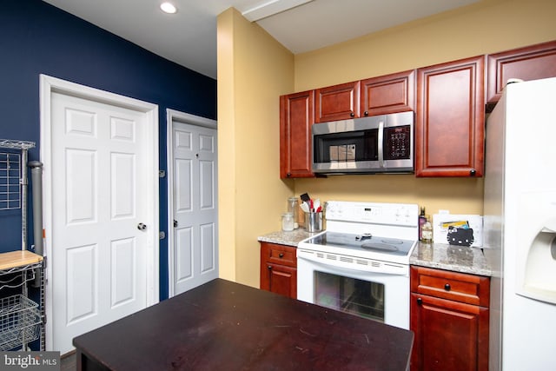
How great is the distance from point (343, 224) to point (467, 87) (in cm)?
133

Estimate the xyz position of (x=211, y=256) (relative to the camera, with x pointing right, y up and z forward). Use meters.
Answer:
(-0.80, -0.86, 3.23)

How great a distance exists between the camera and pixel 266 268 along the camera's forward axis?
2.17 meters

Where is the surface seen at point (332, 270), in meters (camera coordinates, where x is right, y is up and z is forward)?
(0.38, -0.59, 1.85)

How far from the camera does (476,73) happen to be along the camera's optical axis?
5.52 ft

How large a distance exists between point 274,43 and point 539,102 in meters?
1.95

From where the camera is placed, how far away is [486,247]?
1.69 meters

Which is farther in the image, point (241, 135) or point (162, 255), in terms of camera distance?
point (162, 255)

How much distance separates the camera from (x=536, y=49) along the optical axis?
1534mm

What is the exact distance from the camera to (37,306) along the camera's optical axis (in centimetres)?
167

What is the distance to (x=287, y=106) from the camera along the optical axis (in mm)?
2408

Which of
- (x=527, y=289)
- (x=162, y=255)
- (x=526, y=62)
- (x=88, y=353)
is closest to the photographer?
(x=88, y=353)

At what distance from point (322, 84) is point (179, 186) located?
1.80 metres

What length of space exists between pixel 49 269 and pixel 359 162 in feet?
7.86

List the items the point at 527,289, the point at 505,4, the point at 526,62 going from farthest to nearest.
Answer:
1. the point at 505,4
2. the point at 526,62
3. the point at 527,289

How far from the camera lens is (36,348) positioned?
1812 millimetres

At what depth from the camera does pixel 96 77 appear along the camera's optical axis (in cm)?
213

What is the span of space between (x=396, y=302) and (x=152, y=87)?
2.68 metres

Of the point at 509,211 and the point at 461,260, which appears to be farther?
the point at 461,260

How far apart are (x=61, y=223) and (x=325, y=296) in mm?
2044

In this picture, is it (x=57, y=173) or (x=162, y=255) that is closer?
(x=57, y=173)

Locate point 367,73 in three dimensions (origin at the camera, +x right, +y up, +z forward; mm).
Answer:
(786, 990, 2365)

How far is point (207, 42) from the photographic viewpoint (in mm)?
2395
